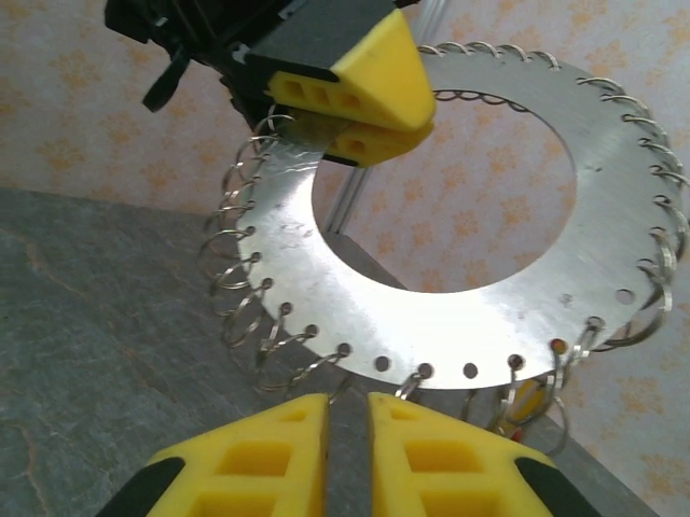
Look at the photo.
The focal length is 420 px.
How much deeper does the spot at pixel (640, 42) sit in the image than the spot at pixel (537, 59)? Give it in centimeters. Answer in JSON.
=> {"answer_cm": 41.6}
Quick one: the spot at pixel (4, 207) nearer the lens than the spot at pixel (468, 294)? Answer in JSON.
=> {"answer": false}
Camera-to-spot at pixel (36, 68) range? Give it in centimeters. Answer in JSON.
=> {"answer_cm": 54.6}
